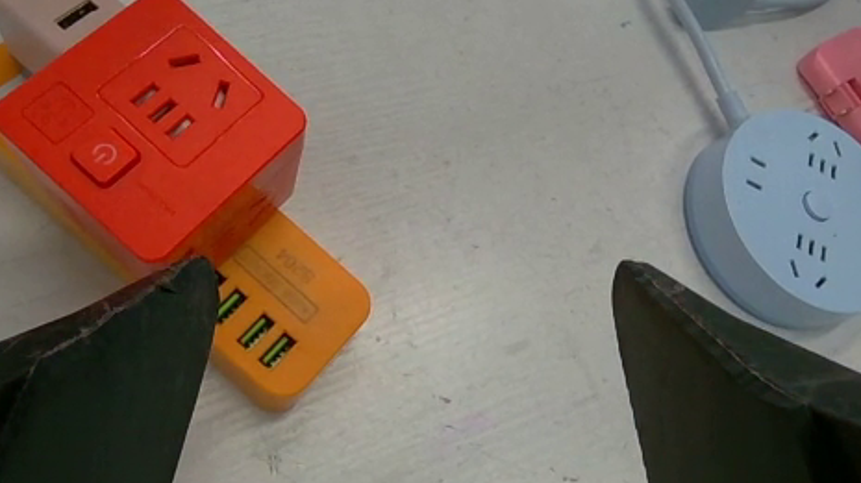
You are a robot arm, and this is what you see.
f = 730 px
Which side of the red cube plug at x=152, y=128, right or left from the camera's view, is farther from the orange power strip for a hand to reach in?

left

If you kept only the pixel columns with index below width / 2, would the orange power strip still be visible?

yes

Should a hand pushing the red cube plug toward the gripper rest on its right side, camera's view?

no

